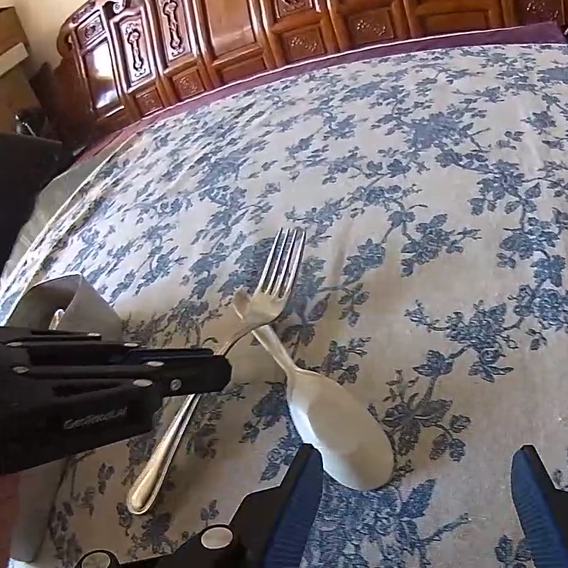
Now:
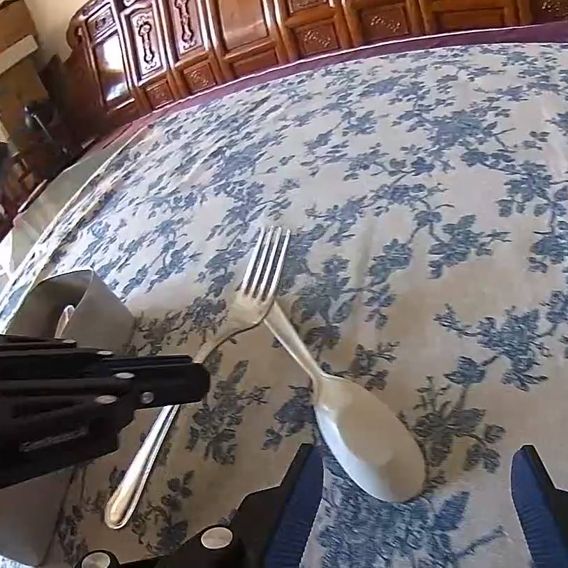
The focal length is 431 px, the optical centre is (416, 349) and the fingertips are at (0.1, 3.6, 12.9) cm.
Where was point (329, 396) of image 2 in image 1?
[302, 390]
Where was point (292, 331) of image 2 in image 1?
[269, 329]
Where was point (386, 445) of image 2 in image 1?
[355, 435]
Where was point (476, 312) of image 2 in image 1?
[445, 307]
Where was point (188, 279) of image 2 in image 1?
[173, 282]
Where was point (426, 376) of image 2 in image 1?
[395, 369]
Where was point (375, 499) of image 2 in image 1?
[345, 488]
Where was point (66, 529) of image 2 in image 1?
[57, 525]
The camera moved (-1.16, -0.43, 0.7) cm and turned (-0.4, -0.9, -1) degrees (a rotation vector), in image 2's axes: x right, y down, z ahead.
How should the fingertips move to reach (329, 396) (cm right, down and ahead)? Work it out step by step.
In image 1: (302, 390)
Lens distortion: too large to triangulate
Depth ≈ 18.2 cm
Right of the camera = (x − centre x) × depth ÷ focal length = (329 − 416) × 18.2 ÷ 431 = -3.7 cm
Down from the camera = (y − centre y) × depth ÷ focal length = (396 − 349) × 18.2 ÷ 431 = 2.0 cm
Offset = (right, down, depth) − fingertips = (-3.7, 2.0, 18.2) − (0.1, 3.6, 12.9) = (-3.8, -1.6, 5.3) cm
Between the fingers? no
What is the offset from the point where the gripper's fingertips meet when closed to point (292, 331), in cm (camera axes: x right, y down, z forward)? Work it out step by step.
In image 1: (269, 329)
Lens distortion: too large to triangulate
Depth ≈ 22.4 cm
Right of the camera ≈ -6.7 cm
Down from the camera ≈ -1.0 cm
Offset = (right, down, depth) − fingertips = (-6.7, -1.0, 22.4) − (0.1, 3.6, 12.9) = (-6.8, -4.6, 9.5) cm
Between the fingers? no
